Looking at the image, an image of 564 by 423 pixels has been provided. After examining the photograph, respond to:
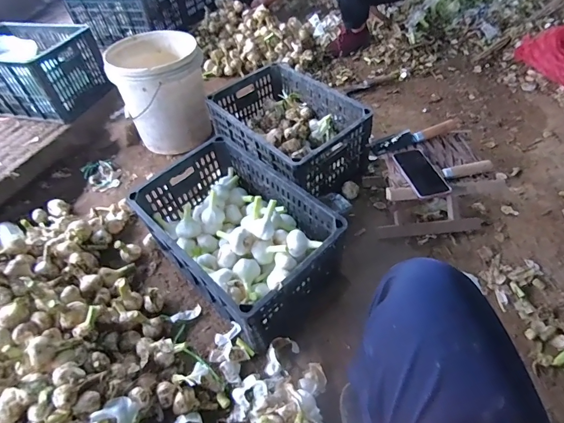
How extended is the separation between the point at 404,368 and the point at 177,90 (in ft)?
3.367

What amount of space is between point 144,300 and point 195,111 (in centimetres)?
64.5

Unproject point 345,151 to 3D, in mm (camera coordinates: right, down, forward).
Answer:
(182, -170, 1003)

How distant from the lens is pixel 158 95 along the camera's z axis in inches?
42.92

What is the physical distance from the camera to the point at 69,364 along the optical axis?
712 millimetres

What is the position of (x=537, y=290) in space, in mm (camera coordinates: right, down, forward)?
(611, 190, 845)

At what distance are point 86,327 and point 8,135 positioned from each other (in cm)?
86.8

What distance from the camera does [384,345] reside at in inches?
16.83

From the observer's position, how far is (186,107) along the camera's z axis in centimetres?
116.0

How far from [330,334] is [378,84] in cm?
112.8

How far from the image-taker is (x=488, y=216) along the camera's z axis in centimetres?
100.0

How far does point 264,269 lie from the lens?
2.777 feet

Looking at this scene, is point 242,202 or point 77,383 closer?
point 77,383

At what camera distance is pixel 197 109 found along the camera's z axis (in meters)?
1.208

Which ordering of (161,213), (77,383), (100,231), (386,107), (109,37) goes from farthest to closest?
1. (109,37)
2. (386,107)
3. (100,231)
4. (161,213)
5. (77,383)

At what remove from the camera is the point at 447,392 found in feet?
1.229

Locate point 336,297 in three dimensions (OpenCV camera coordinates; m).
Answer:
(0.138, 0.218, 0.893)

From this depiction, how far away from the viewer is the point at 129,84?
1.080m

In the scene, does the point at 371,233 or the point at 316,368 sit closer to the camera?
the point at 316,368

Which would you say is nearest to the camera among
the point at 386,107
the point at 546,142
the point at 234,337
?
the point at 234,337

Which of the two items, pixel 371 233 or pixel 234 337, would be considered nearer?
pixel 234 337

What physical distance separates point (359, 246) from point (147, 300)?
57.2 cm

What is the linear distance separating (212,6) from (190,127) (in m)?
1.105
